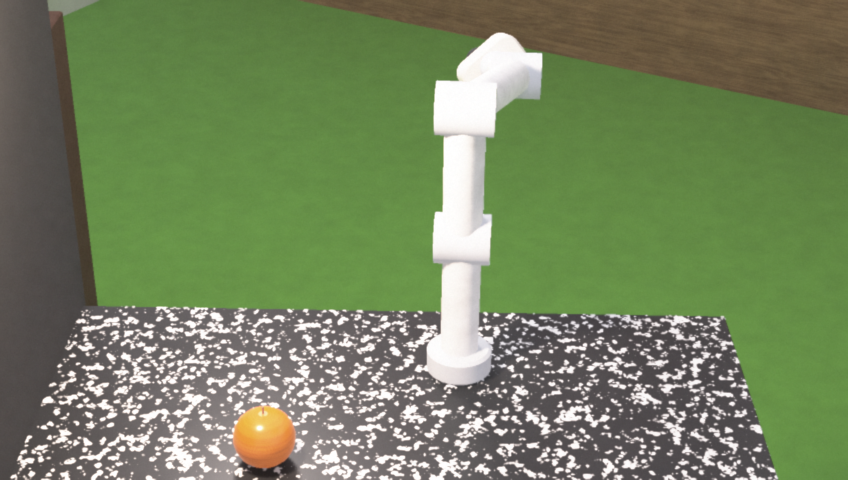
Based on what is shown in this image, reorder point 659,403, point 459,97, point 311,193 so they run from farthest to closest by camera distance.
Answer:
point 311,193 → point 659,403 → point 459,97

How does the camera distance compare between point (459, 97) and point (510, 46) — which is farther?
point (510, 46)

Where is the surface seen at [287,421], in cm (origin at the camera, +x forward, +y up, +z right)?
(165.1, -21.5, -16.2)

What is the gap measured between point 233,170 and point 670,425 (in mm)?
2575

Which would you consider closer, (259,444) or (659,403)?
(259,444)

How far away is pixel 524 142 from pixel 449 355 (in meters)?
2.564

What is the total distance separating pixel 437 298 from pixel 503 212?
0.502 meters

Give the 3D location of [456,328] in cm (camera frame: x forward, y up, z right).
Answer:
(179.3, -11.4, 4.2)

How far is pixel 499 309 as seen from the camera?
11.389ft

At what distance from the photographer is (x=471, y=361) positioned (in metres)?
1.805

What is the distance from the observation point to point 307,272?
142.42 inches

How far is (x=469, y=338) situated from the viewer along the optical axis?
1.803 meters

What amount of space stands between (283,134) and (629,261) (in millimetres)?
1250

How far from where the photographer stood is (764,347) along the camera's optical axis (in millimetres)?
3337

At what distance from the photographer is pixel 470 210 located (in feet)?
5.578

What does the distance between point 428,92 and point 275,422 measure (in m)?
3.108

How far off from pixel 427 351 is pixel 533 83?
0.402 metres

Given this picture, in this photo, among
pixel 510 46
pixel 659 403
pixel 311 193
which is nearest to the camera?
pixel 659 403

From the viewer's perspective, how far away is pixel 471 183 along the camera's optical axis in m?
1.676

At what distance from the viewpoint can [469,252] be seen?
1727mm

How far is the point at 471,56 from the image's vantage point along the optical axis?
2.081m

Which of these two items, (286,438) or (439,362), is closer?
(286,438)

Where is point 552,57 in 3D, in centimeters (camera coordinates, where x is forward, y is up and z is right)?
(494.5, 64.9, 45.7)
